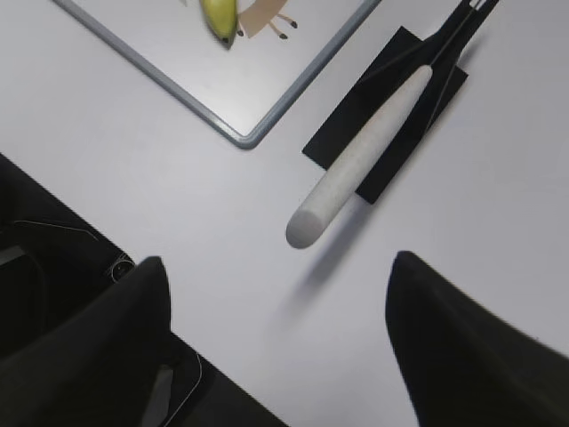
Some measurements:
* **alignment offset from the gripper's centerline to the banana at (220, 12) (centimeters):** 5 to the left, 6 up
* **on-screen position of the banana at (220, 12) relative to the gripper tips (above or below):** above
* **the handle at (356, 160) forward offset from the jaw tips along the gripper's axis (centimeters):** 12
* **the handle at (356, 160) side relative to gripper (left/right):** right
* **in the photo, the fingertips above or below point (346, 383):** above
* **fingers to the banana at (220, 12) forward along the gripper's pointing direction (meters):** 0.30
